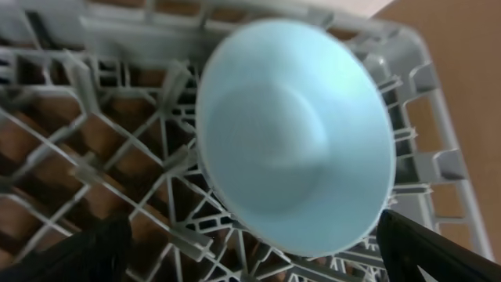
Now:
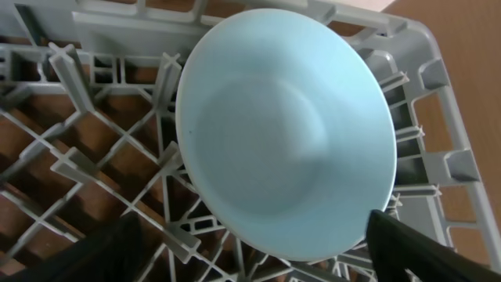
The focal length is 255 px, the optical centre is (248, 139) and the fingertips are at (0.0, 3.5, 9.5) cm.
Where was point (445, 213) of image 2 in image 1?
[434, 210]
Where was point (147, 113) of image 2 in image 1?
[150, 116]
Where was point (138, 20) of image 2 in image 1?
[145, 26]
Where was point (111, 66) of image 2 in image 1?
[115, 70]
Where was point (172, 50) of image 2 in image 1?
[178, 54]
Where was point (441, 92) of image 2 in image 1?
[432, 95]
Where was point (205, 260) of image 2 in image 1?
[211, 258]
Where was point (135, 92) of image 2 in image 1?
[139, 95]
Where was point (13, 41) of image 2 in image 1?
[17, 45]
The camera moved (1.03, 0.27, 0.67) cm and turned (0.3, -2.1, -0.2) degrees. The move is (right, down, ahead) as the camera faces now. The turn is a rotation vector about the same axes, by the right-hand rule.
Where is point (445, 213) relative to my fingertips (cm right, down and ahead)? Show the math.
Match in image 1: (434, 210)
Lens distortion: small
With the camera's turn undone = (434, 210) rotated by (-0.3, 2.1, 0.2) degrees = (449, 214)
Disparity in x = 449 - 445 = 4 px, too small to triangulate
Depth ≈ 25.9 cm
Right of the camera ≈ 20.3 cm
Down from the camera ≈ 7.6 cm
From the fingertips = (right, down, depth) - fingertips = (20.3, 7.6, 25.9) - (0.0, 3.5, 9.5) = (20.3, 4.1, 16.4) cm
Between the fingers? no
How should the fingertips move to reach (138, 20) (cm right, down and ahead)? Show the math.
Match in image 1: (145, 26)
Lens distortion: small
With the camera's turn undone = (145, 26) rotated by (-0.3, 2.1, 0.2) degrees = (156, 29)
Disparity in x = 156 - 138 = 18 px
Pixels from centre = 156 - 248 = -92 px
Depth = (focal length * move right - pixels from centre * move ahead) / disparity = (255 * 1.03 - (-92) * 0.67) / 18 = (262.65 - (-61.64)) / 18 = 324.29 / 18 = 18.0 cm
Right of the camera = (x - centre x) * depth / focal length = (138 - 248) * 18.0 / 255 = -7.8 cm
Down from the camera = (y - centre y) * depth / focal length = (20 - 139) * 18.0 / 255 = -8.4 cm
From the fingertips = (right, down, depth) - fingertips = (-7.8, -8.4, 18.0) - (0.0, 3.5, 9.5) = (-7.8, -11.9, 8.5) cm
Between the fingers? no
